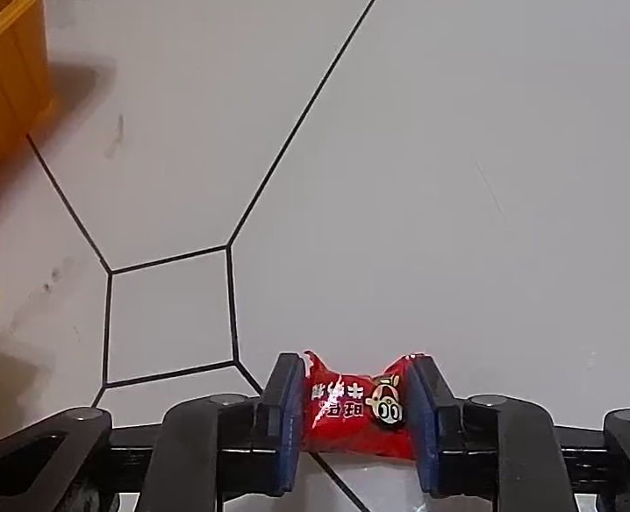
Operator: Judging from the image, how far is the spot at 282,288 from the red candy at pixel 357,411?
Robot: Around 7.0cm
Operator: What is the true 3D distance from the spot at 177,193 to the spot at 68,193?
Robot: Around 5.3cm
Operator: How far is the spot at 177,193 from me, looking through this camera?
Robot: Around 24.4cm
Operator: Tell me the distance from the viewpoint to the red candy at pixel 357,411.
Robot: Around 14.8cm
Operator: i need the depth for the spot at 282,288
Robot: Around 21.0cm
